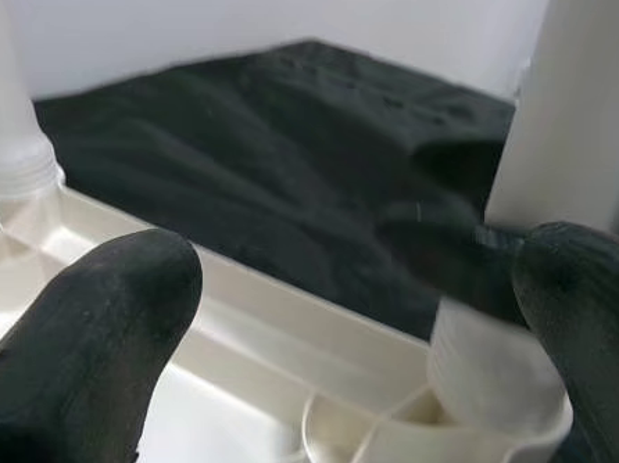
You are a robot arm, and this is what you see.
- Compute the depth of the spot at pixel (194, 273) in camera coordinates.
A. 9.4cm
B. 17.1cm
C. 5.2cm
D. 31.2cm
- A
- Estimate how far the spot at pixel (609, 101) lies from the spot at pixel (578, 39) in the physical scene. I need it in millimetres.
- 20mm
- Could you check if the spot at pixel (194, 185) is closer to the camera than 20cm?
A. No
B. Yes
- A
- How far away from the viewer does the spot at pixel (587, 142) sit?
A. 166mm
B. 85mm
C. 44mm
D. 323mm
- A
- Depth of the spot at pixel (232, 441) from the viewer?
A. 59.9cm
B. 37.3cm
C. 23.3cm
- C
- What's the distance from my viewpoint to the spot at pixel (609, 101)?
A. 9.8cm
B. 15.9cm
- B
